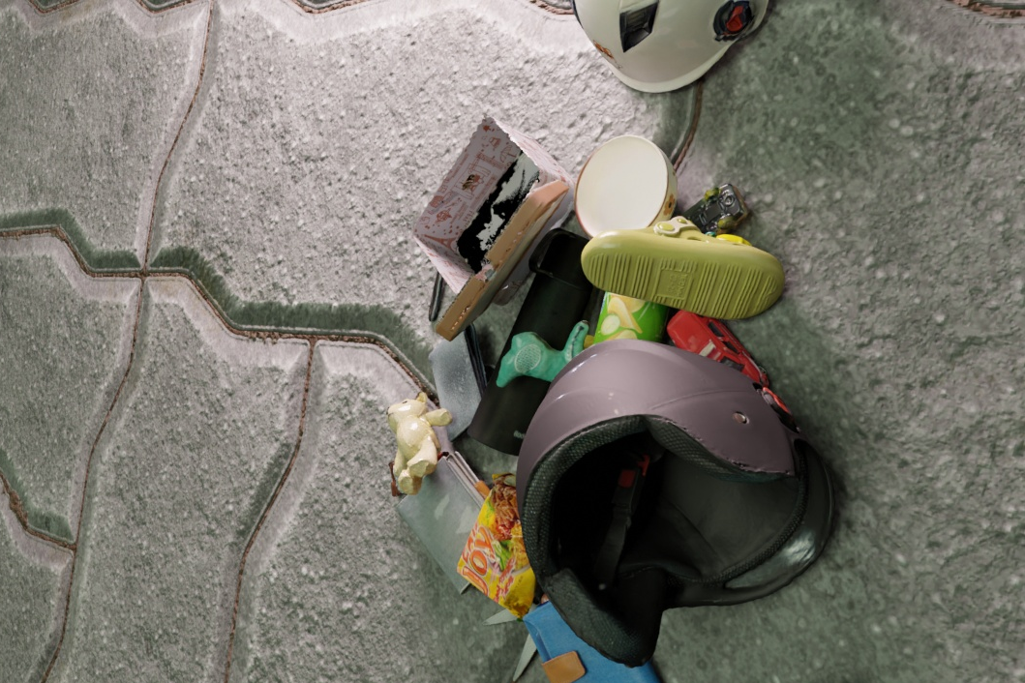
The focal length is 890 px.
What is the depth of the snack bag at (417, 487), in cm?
107.7
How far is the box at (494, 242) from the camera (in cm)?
96.7
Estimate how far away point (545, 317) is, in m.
0.918
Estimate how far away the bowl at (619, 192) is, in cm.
92.0
